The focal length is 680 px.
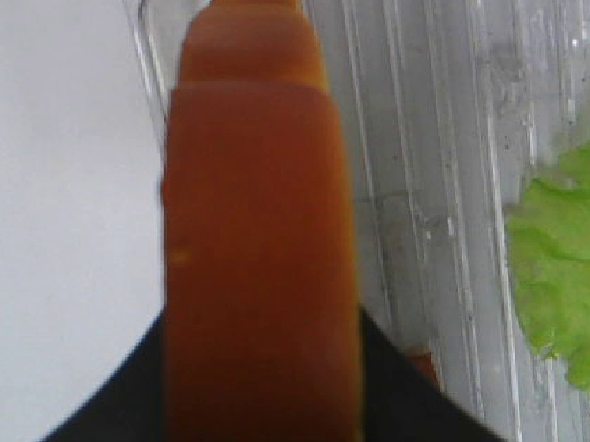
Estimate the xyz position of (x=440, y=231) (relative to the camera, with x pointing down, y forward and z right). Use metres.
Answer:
(0.003, 0.210, 0.043)

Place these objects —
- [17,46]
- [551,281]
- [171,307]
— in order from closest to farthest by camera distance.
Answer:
[171,307] < [17,46] < [551,281]

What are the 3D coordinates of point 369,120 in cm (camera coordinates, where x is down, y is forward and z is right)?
(-2.9, 19.7, 2.1)

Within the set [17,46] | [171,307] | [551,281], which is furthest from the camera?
[551,281]

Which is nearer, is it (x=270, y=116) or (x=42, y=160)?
(x=270, y=116)

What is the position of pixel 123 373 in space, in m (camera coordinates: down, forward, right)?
(0.019, 0.089, -0.022)

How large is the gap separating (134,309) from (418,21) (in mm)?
121

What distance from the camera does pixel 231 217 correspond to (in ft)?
0.208

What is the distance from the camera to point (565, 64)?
19.4 centimetres

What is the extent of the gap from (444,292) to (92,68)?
4.91 inches

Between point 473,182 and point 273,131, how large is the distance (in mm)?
148

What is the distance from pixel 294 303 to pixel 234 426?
13 millimetres

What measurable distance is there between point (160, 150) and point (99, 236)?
0.034m

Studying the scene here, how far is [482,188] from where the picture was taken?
206 mm

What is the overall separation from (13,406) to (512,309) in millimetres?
161

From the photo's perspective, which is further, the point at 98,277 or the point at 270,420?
the point at 98,277

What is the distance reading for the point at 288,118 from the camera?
6.8 cm

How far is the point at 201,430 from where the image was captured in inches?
2.59

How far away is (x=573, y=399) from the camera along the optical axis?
0.232m

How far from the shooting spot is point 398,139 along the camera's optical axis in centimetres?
20.0

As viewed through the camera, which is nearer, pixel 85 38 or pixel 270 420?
pixel 270 420

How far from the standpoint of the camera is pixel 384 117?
0.648 feet

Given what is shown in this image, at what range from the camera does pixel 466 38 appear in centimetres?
19.0
